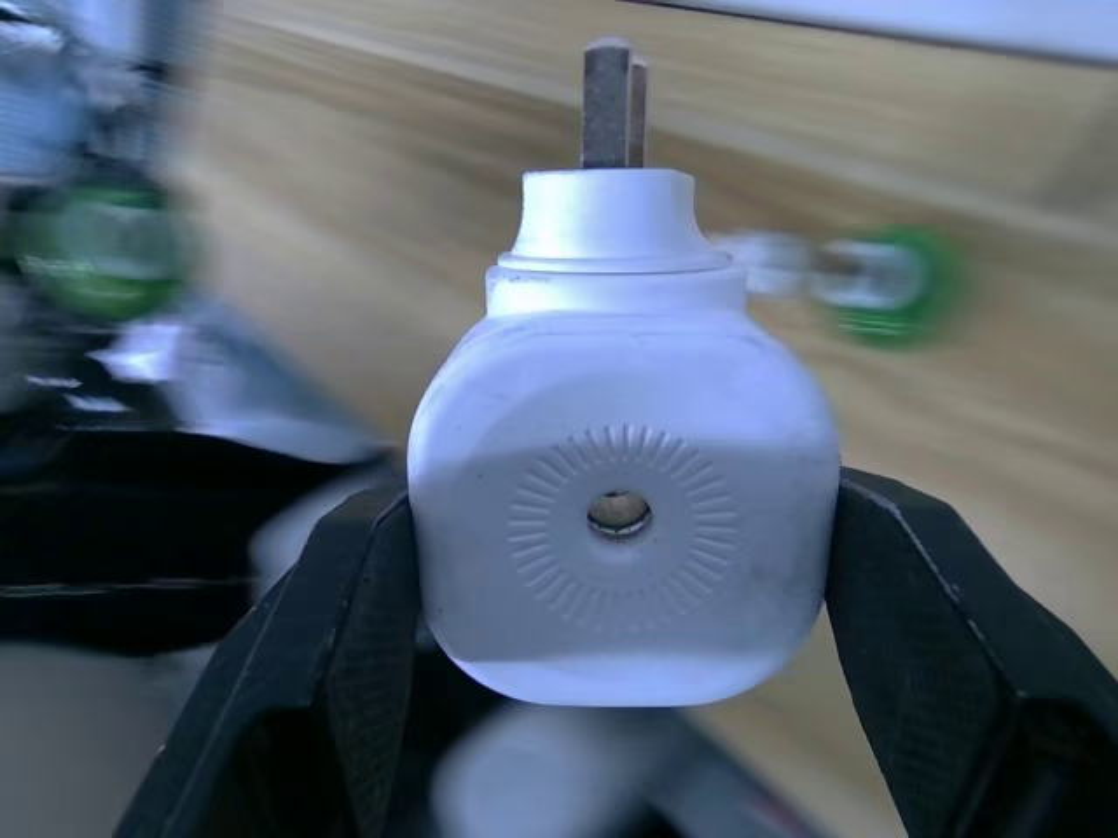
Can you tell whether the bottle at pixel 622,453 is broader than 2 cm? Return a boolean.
true
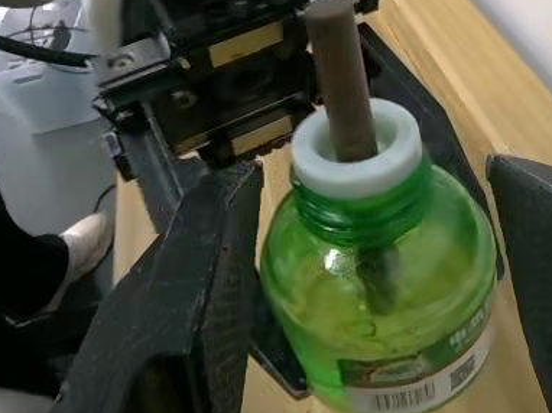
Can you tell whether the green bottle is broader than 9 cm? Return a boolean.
false
